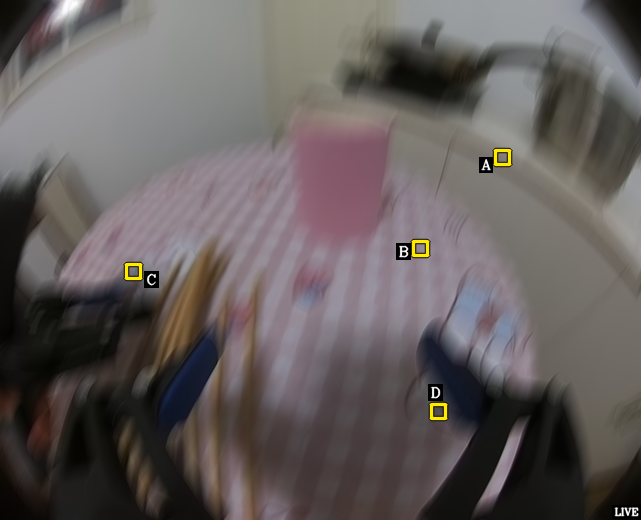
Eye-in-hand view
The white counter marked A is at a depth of 229 millimetres.
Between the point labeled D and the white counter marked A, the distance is 295 millimetres.
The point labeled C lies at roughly 182 millimetres from the camera.
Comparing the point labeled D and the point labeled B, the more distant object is the point labeled B.
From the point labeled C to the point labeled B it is 252 millimetres.
